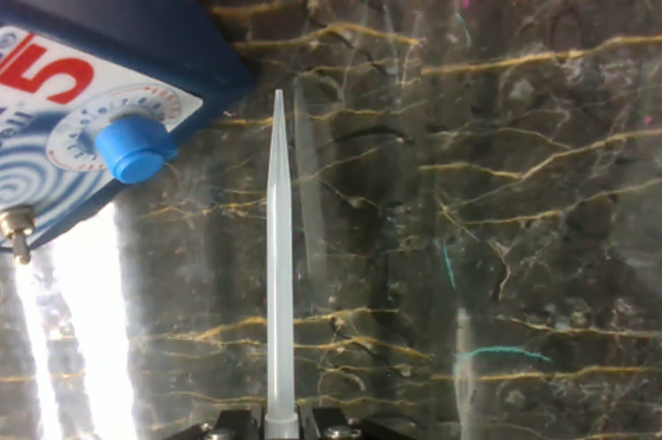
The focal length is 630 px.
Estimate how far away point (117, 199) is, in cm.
30.8
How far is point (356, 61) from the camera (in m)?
0.266
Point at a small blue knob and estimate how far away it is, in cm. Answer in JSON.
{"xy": [134, 144], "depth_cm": 21.2}
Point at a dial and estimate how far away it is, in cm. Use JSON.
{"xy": [149, 99], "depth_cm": 21.6}
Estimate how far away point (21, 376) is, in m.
0.359
